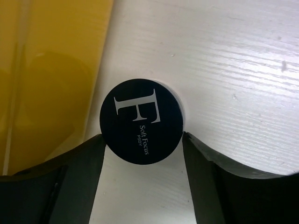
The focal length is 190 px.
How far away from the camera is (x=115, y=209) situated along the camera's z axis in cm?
17.6

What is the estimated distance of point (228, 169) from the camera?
76 mm

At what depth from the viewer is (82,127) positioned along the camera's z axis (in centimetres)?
15.8

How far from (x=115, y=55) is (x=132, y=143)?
75mm

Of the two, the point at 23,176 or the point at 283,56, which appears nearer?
the point at 23,176

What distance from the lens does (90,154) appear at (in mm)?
113

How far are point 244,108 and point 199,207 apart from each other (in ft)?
0.261

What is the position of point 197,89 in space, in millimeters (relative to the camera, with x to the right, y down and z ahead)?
(37, -19, 144)

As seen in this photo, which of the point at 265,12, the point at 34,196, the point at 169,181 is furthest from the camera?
the point at 169,181

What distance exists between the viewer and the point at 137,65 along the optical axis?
0.152 m

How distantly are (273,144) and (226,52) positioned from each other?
77 mm

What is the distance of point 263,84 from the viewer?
13.2cm

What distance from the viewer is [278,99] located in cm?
13.1

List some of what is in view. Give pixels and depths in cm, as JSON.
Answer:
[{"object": "round black-lid jar", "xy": [143, 123], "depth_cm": 13.4}]

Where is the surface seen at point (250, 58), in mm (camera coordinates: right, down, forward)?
(72, -40, 132)

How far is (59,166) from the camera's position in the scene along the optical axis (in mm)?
81

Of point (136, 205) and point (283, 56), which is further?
point (136, 205)

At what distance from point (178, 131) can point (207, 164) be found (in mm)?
48
